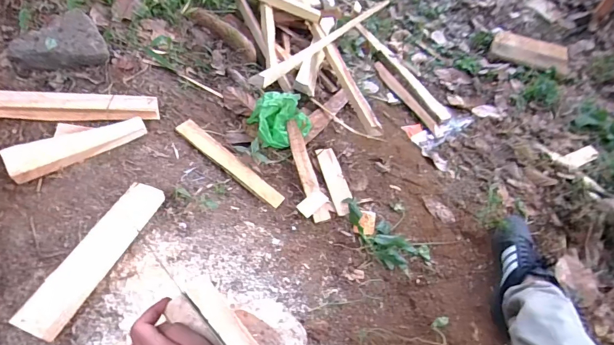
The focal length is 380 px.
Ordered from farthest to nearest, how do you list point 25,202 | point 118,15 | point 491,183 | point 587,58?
point 587,58 > point 491,183 > point 118,15 > point 25,202

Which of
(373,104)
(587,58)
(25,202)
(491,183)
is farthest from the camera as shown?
(587,58)

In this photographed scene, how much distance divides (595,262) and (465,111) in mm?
633

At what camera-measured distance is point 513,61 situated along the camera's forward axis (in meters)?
1.562

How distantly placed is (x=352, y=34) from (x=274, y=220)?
3.113 feet

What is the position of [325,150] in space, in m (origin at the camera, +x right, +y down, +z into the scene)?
(0.048, -0.060, 1.022)

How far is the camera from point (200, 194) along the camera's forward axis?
765mm

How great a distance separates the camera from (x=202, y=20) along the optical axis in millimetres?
1088

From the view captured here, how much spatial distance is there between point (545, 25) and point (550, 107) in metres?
0.619

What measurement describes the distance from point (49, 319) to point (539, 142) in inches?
57.55

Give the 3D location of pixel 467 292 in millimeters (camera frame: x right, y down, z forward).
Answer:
(364, 272, 870)

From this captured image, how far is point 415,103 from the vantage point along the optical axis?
1350mm

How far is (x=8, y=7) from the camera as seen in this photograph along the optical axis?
0.863 m

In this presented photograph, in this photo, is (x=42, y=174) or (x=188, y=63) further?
(x=188, y=63)

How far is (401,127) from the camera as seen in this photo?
3.984 ft

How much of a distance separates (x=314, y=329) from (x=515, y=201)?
0.761 meters

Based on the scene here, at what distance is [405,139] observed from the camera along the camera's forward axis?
119.0 cm

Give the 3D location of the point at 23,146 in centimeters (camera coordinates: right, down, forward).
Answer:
(-53.4, -4.9, 72.2)

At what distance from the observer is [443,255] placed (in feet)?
2.942

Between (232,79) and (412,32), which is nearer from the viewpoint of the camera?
(232,79)

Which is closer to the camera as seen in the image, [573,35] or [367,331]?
[367,331]

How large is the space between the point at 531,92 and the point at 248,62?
1094 millimetres

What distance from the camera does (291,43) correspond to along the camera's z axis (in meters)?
1.315
